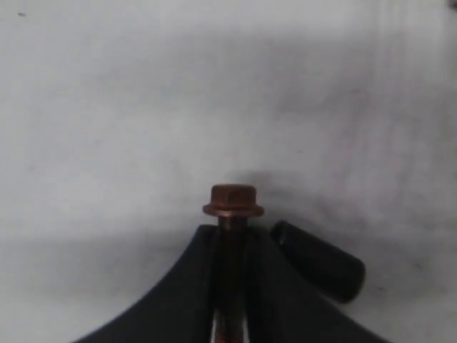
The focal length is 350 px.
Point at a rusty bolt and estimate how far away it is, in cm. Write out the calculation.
Location: (232, 200)
Endpoints: (233, 184), (233, 216)
Span in pixels = 216 - 184 = 32 px
Real span ~ 1.0 cm
Depth = focal length * real span / span in pixels = 350 * 1.0 / 32 = 10.9 cm
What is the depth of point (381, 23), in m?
0.125
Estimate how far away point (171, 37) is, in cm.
12.6
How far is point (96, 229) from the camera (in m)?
0.133
